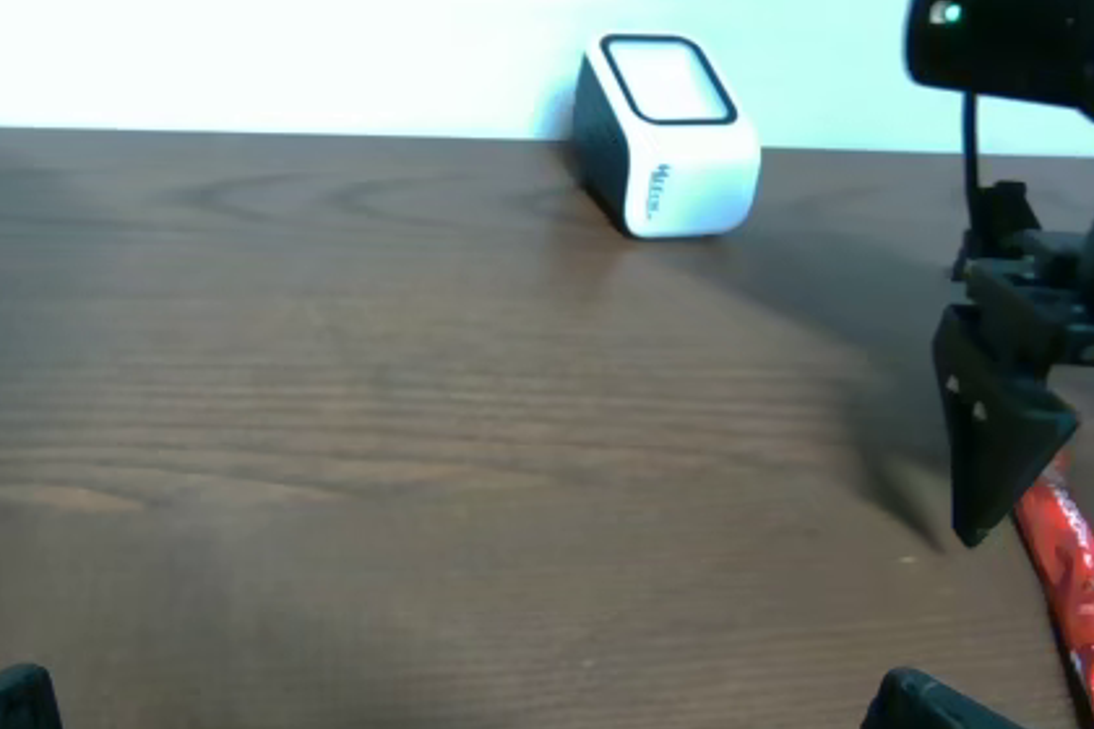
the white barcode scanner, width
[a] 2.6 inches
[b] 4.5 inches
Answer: b
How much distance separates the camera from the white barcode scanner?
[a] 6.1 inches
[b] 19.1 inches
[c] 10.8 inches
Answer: b
